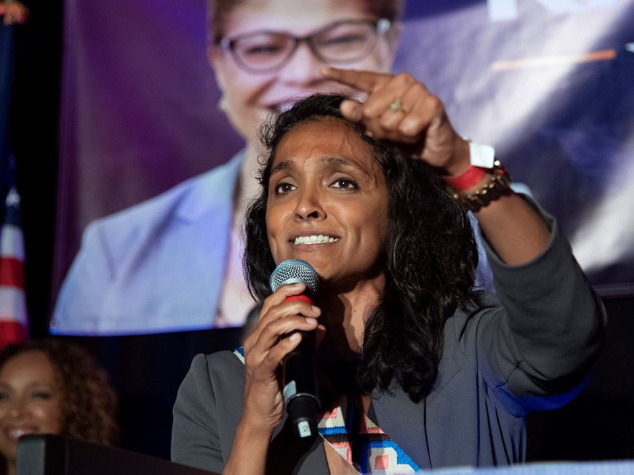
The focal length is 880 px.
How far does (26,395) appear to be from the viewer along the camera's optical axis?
4.08m

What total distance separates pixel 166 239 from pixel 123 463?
257 cm

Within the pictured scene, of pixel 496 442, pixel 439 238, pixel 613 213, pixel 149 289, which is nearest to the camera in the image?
pixel 496 442

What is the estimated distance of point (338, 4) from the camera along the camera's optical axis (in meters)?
3.75

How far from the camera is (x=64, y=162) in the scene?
13.6ft

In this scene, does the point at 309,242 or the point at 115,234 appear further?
the point at 115,234

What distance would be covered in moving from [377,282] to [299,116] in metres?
0.53

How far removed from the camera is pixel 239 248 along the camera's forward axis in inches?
148

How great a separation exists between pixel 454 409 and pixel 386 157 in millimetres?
677

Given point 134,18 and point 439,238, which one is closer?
point 439,238

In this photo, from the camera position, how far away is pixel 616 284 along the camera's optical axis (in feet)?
10.2

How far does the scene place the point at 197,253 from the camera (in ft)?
12.5

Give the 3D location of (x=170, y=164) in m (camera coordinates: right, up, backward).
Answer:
(-0.65, 0.33, -3.94)

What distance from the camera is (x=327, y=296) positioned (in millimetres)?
2106

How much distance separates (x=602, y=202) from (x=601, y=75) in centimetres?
48

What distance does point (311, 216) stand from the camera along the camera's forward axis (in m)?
1.99

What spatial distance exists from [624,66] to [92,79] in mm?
2383

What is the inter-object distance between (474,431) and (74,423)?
2.63m

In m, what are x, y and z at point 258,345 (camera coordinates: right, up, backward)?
(-0.11, -0.20, -1.63)

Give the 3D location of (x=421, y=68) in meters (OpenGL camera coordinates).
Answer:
(0.42, 0.69, -3.56)

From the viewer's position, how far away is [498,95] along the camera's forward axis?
3.39 m

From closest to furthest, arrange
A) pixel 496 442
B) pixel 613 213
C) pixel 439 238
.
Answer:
pixel 496 442, pixel 439 238, pixel 613 213

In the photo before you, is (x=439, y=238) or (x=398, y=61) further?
(x=398, y=61)
